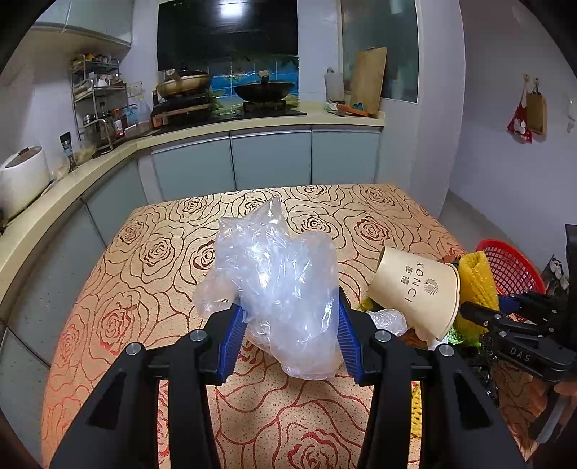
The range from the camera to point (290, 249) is 117 millimeters.
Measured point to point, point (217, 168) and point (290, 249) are 921 millimeters apart.
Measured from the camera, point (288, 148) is 943 millimeters away.
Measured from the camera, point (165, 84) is 762 millimeters away.
